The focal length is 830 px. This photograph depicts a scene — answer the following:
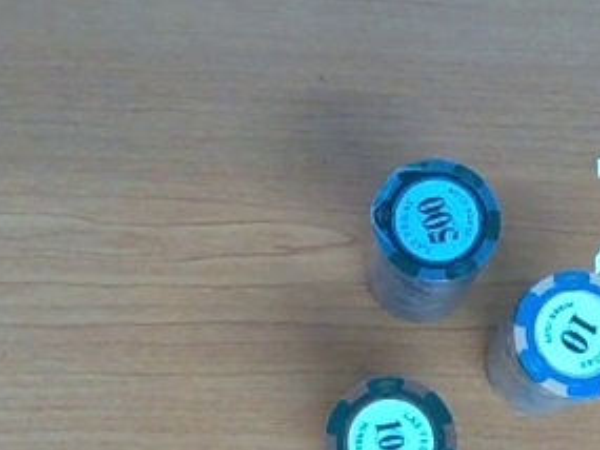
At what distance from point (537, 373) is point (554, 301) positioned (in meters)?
0.023

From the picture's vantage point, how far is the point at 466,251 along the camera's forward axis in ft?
0.827

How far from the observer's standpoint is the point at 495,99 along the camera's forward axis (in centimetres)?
34.1

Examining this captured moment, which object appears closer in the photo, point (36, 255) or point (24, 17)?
point (36, 255)

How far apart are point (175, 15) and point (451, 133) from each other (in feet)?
0.406

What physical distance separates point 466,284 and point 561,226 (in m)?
0.076

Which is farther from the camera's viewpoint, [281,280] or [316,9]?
[316,9]

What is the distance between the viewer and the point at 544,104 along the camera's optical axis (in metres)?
0.339

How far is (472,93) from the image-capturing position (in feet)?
1.123

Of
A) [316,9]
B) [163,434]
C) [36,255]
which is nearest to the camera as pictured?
[163,434]

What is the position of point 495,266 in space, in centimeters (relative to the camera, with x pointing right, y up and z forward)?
(7.7, -1.6, 32.0)

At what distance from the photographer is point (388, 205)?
258 millimetres

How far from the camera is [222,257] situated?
1.079ft

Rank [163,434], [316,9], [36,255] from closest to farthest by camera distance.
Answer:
[163,434], [36,255], [316,9]

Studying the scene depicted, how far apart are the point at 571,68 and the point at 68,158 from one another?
20.8cm

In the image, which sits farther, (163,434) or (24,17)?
(24,17)

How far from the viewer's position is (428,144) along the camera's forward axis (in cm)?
33.7

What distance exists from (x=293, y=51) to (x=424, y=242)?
0.430 ft

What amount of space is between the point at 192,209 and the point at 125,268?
0.035m

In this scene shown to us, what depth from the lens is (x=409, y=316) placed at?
0.998 ft

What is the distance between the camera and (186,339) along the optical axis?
320 mm

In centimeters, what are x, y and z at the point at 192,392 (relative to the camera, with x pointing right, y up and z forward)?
(-4.0, -6.4, 31.4)

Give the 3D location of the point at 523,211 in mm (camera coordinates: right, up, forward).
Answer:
(90, 5, 326)
